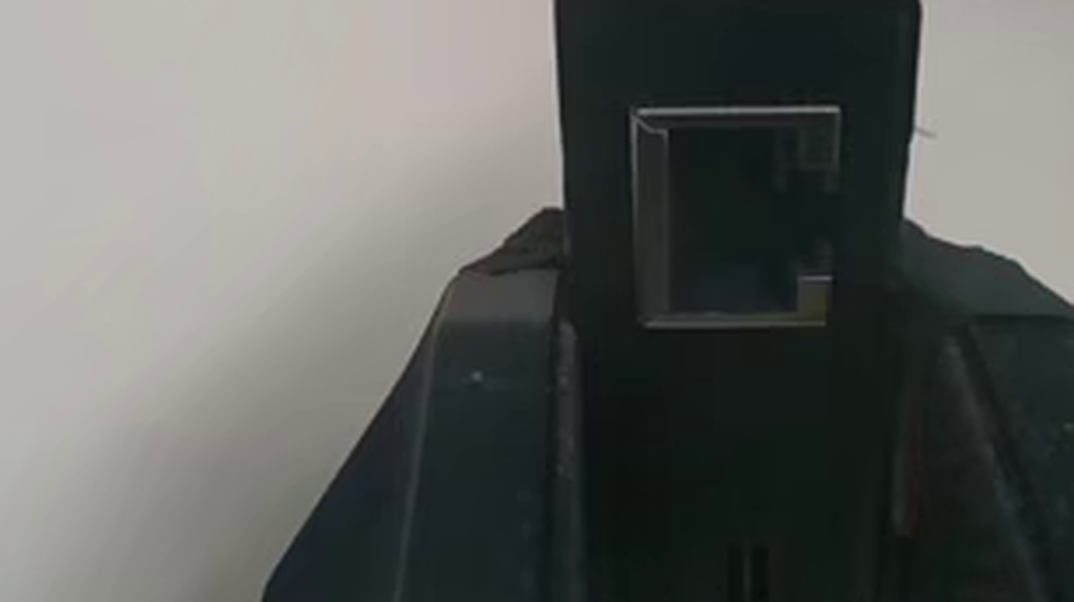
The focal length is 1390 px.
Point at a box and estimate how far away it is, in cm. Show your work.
Position in the image: (736, 5)
Edge pixels: (564, 269), (890, 269)
Size in the image = 890 − 564 = 326 px
Actual size ≈ 1.8 cm
Depth = focal length × actual size / size in the image = 1390 × 1.8 / 326 = 7.7 cm
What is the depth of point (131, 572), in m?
0.144
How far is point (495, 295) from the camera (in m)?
0.080
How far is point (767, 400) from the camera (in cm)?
8.1
